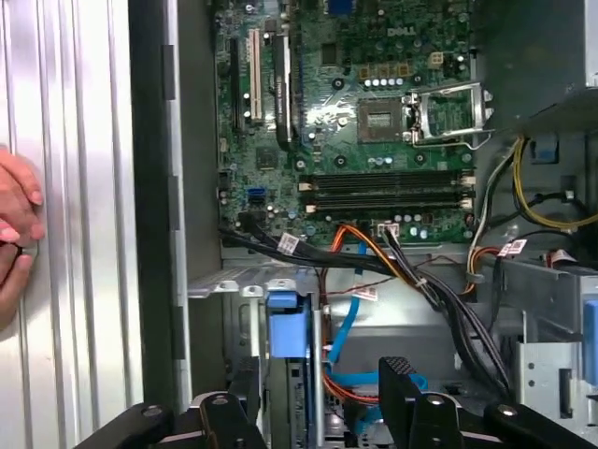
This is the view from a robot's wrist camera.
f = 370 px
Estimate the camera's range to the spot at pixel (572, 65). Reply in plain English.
It's about 21.9 cm away.
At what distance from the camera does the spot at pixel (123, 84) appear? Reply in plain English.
Depth: 39.5 cm.
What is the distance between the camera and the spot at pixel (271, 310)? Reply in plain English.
It's roughly 22.8 cm from the lens.
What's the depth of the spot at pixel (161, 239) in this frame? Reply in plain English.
Roughly 21.2 cm.
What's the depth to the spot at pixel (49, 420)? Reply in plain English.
Maybe 40.9 cm.
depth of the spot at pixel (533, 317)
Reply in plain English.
25.4 cm.
